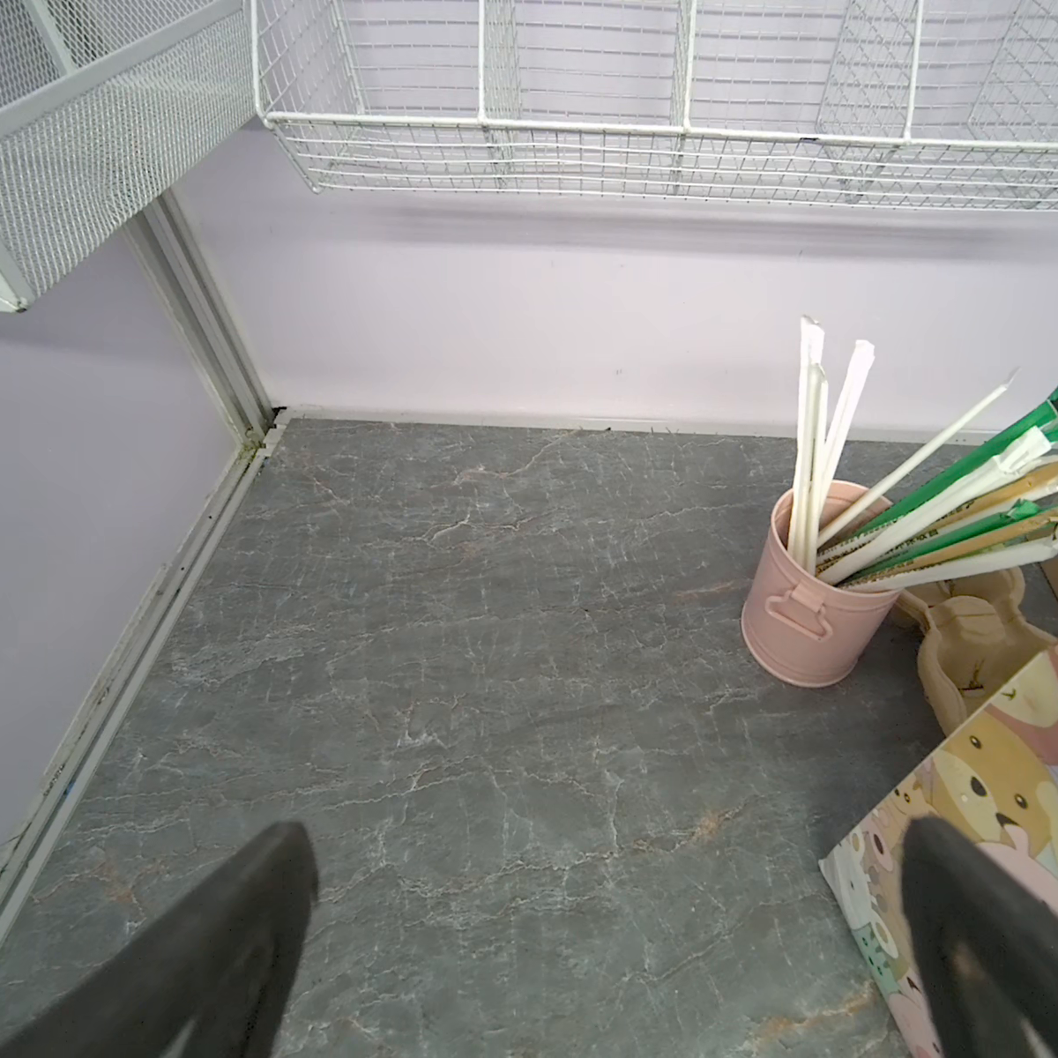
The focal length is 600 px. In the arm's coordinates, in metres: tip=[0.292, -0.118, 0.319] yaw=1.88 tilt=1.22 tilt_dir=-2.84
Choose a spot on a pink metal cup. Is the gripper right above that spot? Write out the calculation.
Pink metal cup: at (809, 622)
Going straight down, the gripper lands at: (571, 1043)
Offset right in the picture ≈ 0.155 m
Offset up in the picture ≈ 0.197 m
Picture right, in the arm's axes = (cos(yaw), sin(yaw)) = (cos(1.88), sin(1.88)) = (-0.304, 0.953)
Picture up, in the arm's axes = (-sin(yaw), cos(yaw)) = (-0.953, -0.304)
Move = offset right * picture right + offset up * picture up = 0.155 * (-0.304, 0.953) + 0.197 * (-0.953, -0.304) = (-0.235, 0.088) m
Goal = tip + move = (0.292, -0.118) + (-0.235, 0.088) = (0.057, -0.030) m
Length of the move = sqrt((-0.235)^2 + 0.088^2) = 0.251 m
Lined up (within 0.02 m)? 0.251 >= 0.02, so no
